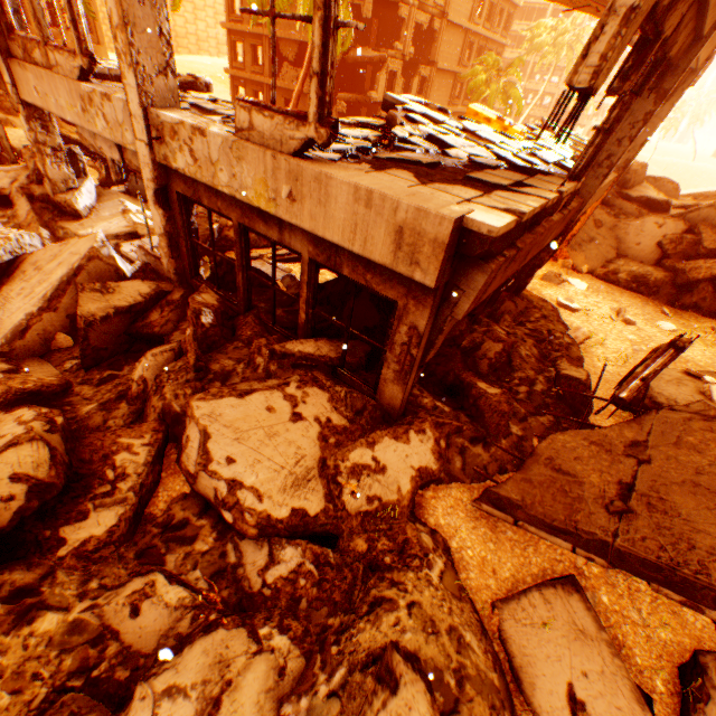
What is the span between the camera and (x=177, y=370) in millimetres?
4996

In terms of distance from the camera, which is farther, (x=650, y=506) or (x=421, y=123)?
(x=421, y=123)

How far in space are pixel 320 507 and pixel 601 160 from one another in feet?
24.1

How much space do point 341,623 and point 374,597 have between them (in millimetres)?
343

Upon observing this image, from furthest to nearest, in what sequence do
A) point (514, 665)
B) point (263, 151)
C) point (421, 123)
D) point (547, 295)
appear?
point (547, 295) > point (421, 123) > point (263, 151) > point (514, 665)

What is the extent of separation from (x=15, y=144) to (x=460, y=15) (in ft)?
116

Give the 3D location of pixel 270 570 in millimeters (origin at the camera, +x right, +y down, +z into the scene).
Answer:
(-836, 2018, 3408)

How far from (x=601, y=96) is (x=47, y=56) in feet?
229

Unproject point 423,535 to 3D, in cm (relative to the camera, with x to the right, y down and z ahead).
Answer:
(72, 194, 391)

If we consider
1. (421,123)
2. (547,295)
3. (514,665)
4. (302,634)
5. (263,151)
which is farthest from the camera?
(547,295)

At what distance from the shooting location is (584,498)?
11.8ft

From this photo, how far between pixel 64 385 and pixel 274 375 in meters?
2.92

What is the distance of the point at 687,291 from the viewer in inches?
414

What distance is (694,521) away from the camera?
3.18 meters

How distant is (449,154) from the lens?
6203 mm

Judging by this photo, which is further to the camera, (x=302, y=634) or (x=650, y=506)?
(x=650, y=506)

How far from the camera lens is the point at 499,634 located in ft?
11.5

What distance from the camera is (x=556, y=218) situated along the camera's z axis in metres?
5.29

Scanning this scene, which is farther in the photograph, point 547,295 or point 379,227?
point 547,295

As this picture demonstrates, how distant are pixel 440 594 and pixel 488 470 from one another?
1871 millimetres

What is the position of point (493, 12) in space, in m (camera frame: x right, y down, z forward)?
(13.22, -33.56, 34.81)

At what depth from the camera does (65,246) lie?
6266 millimetres

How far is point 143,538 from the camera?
3676 millimetres
